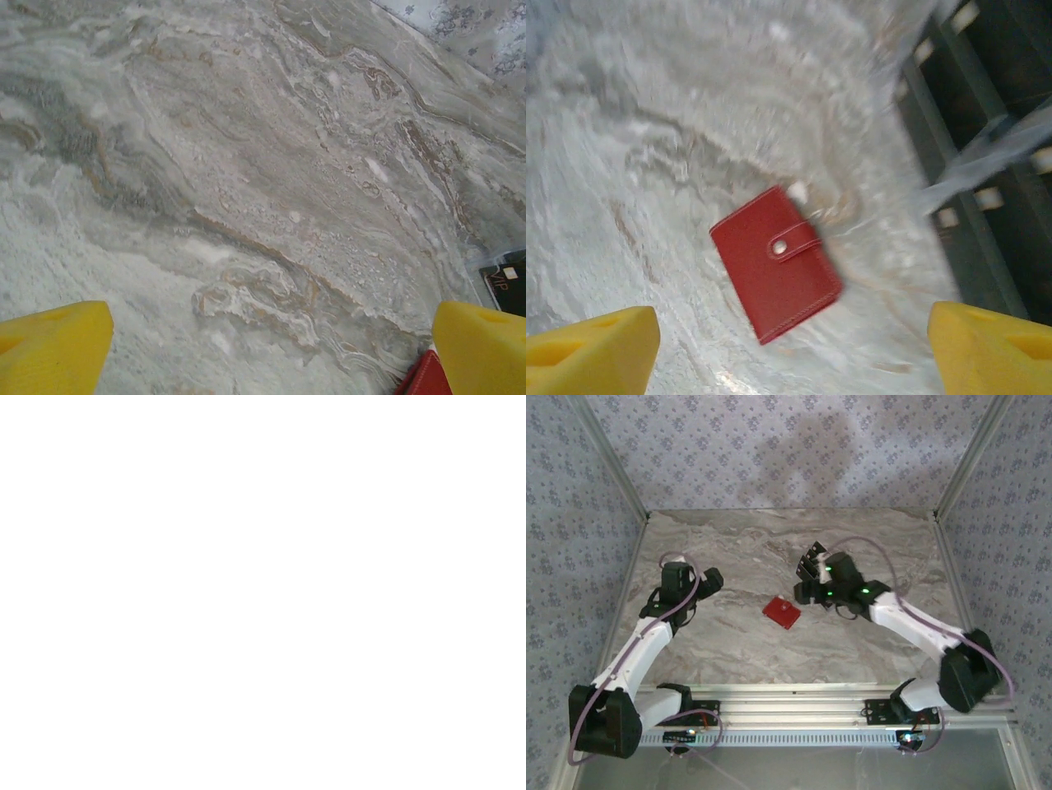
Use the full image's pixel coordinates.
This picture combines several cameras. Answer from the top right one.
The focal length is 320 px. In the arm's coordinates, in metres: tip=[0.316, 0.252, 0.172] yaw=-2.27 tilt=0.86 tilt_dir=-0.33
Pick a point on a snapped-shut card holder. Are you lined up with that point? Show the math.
Snapped-shut card holder: at (777, 283)
Going straight down, the gripper lands at: (876, 313)
Offset right in the image ≈ -0.070 m
Offset up in the image ≈ 0.022 m
Image right, in the arm's axes = (cos(yaw), sin(yaw)) = (cos(-2.27), sin(-2.27)) = (-0.644, -0.765)
Image up, in the arm's axes = (-sin(yaw), cos(yaw)) = (0.765, -0.644)
Move = offset right × image right + offset up × image up = -0.070 × (-0.644, -0.765) + 0.022 × (0.765, -0.644) = (0.062, 0.039) m
Target = tip + move = (0.316, 0.252) + (0.062, 0.039) = (0.378, 0.291) m
Distance to move = √(0.062² + 0.039²) = 0.073 m
Lined up (within 0.02 m)? 0.073 ≥ 0.02, so no
